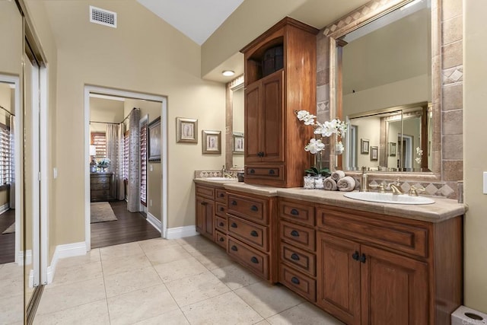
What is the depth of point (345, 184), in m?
2.16
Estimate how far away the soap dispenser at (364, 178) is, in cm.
209.6
